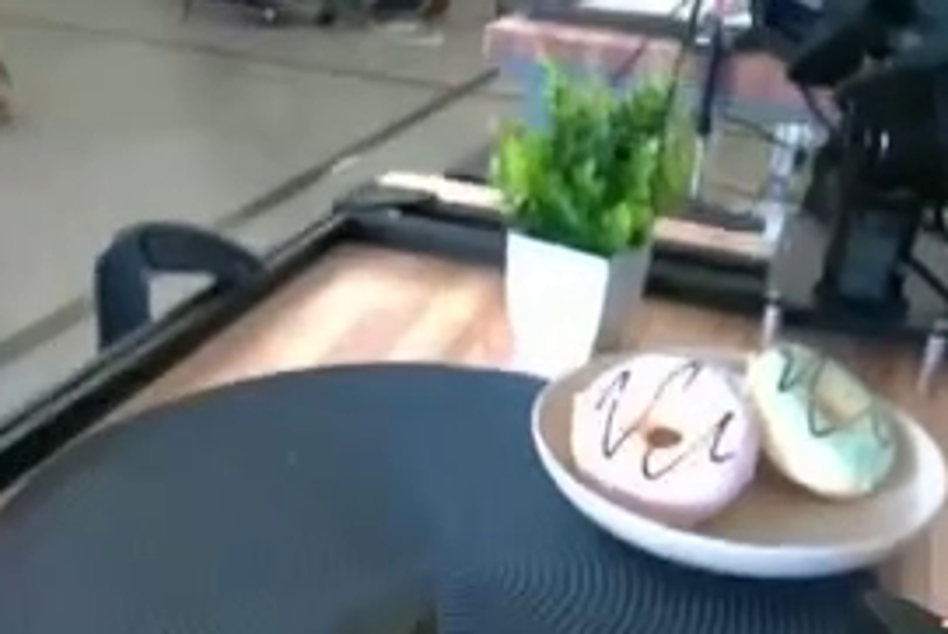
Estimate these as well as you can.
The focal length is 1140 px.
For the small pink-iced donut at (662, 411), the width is 87 mm.
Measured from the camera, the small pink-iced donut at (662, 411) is 529 mm away.
